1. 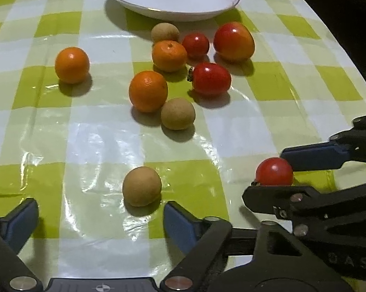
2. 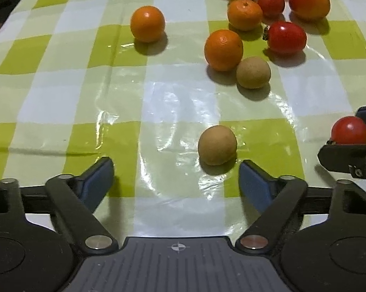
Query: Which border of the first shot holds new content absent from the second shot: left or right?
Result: Right
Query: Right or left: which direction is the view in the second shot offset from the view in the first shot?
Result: Left
